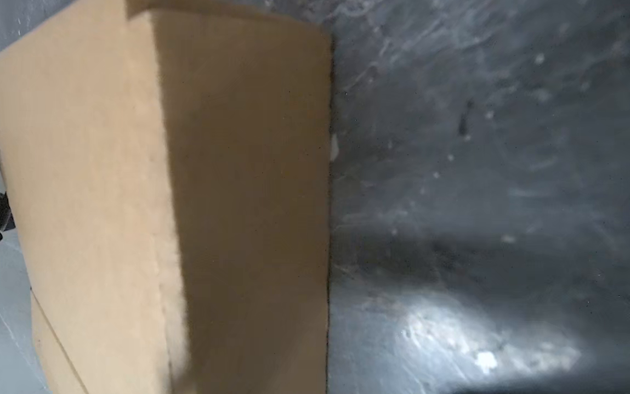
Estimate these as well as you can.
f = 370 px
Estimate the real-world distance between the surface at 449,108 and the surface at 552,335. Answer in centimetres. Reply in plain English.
Measured in 3D, the distance from the surface at 449,108 to the surface at 552,335 is 4.7 centimetres.
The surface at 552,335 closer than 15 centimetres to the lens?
yep
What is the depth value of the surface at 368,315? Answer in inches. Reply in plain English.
The surface at 368,315 has a depth from the camera of 4.2 inches.
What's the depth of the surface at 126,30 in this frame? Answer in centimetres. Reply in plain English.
In camera coordinates, the surface at 126,30 has a depth of 6.7 centimetres.
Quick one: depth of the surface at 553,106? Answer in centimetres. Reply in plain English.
In camera coordinates, the surface at 553,106 has a depth of 7.1 centimetres.
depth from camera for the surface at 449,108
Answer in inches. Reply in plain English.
From where the picture was taken, the surface at 449,108 is about 3.3 inches away.
